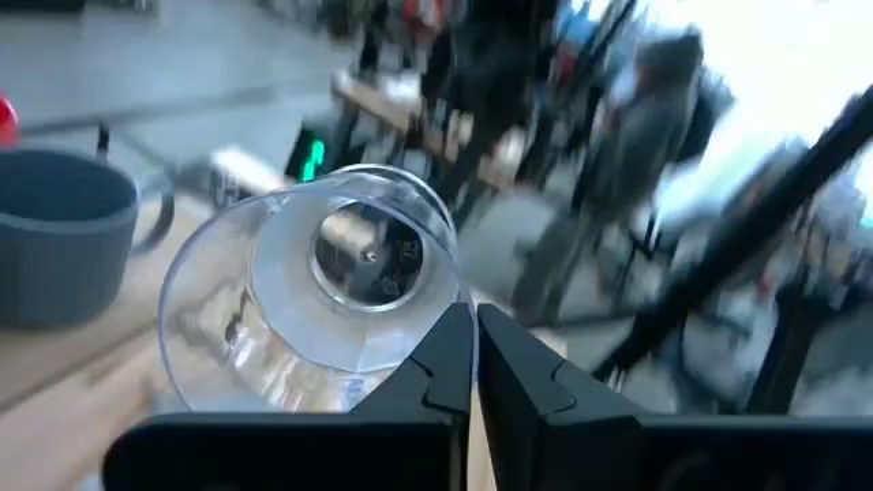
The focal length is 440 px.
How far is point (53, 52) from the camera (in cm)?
228.0
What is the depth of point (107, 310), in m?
0.316
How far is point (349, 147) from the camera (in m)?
1.948
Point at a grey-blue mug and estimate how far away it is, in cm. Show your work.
Position in the image: (71, 198)
Opposite edges: (87, 157), (87, 319)
Size in the image = 319 - 157 = 162 px
Real size ≈ 10.9 cm
Distance = focal length × real size / size in the image = 440 × 10.9 / 162 = 29.6 cm
